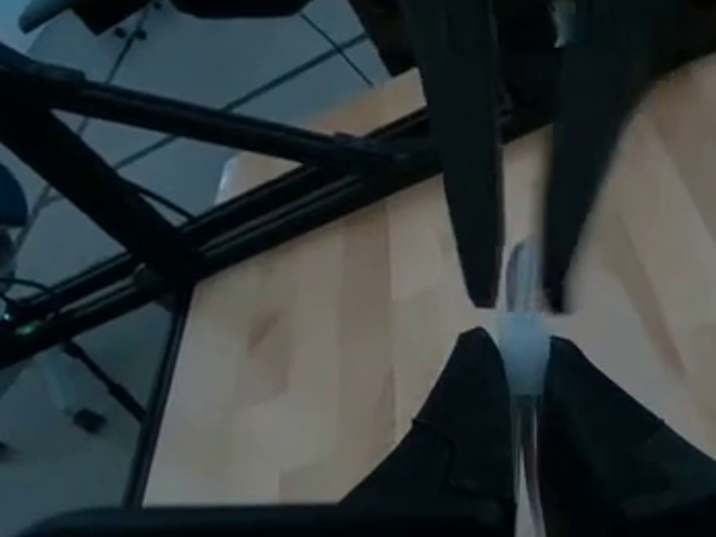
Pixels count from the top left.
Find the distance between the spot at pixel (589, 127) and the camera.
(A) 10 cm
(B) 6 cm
(A)
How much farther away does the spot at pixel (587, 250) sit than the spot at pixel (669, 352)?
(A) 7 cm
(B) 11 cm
(A)
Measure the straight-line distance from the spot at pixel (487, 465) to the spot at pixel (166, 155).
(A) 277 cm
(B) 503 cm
(A)
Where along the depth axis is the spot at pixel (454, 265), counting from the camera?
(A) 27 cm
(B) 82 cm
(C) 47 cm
(C)
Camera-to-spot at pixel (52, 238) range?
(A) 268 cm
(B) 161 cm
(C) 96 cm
(A)
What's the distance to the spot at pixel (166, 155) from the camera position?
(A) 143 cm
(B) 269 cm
(B)
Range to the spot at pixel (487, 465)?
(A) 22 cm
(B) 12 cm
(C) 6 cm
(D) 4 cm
(C)
